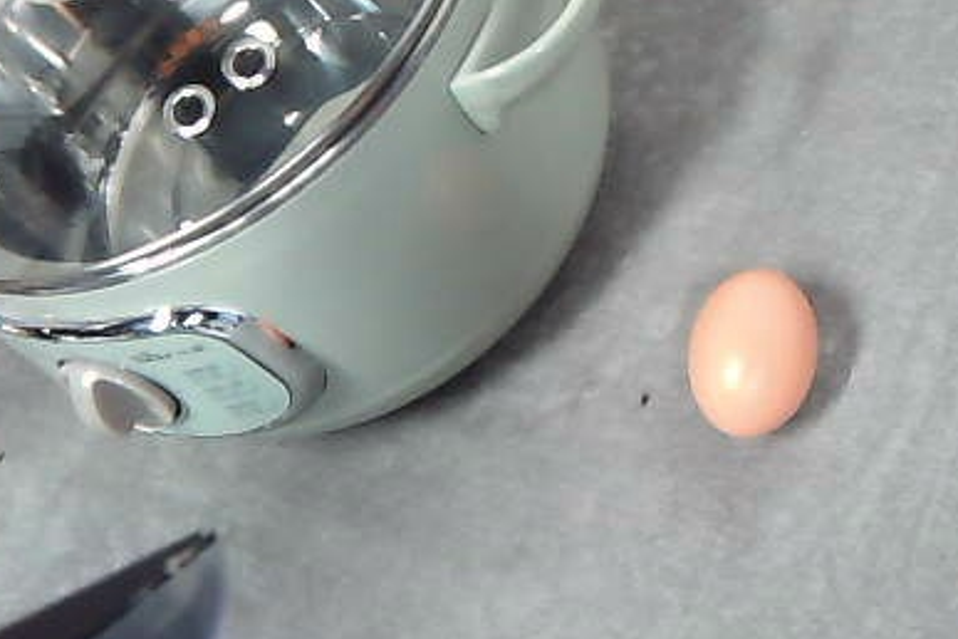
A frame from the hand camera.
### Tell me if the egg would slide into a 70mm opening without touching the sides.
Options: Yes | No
Yes

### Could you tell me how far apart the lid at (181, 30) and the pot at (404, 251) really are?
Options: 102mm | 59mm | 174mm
174mm

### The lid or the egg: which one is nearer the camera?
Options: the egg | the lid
the egg

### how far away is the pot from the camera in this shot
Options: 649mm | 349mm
349mm

